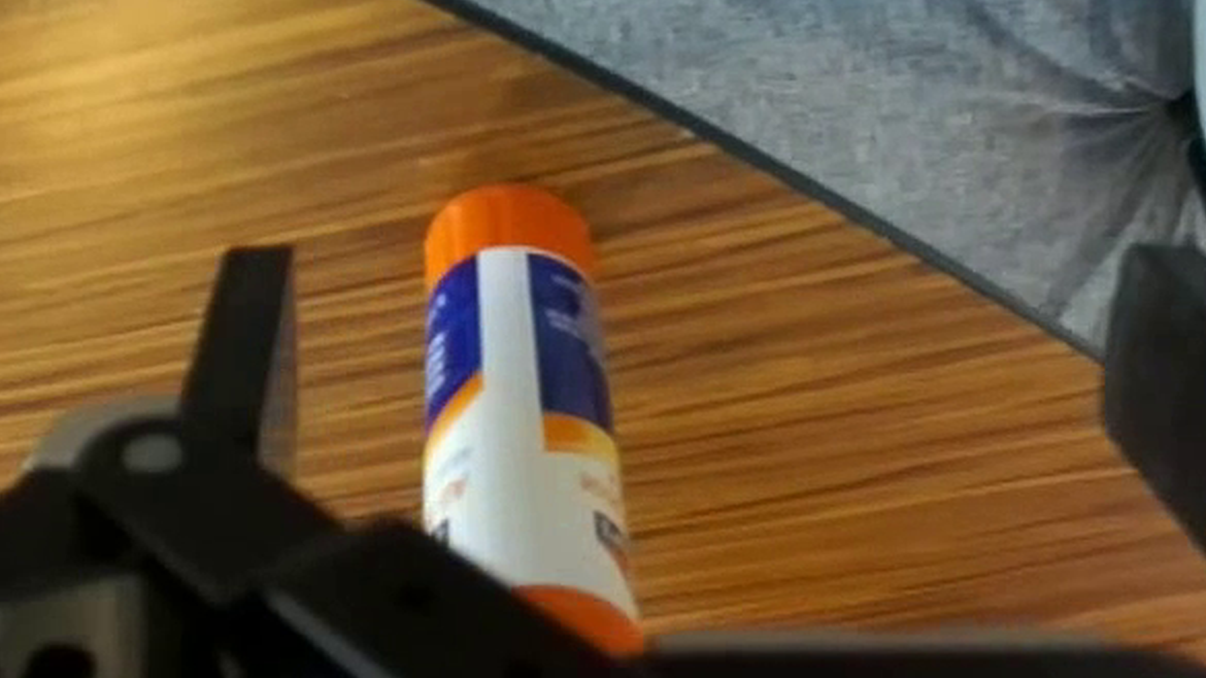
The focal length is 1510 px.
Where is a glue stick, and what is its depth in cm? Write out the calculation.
Pixel: (518, 450)
Edges: (427, 435), (611, 413)
Apparent size = sqrt((611 - 427)^2 + (435 - 413)^2) = 185 px
True size: about 2.5 cm
Depth = focal length * true size / apparent size = 1510 * 2.5 / 185 = 20.4 cm
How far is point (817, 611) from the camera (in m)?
0.30
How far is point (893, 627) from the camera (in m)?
0.30
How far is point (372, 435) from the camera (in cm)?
27.6
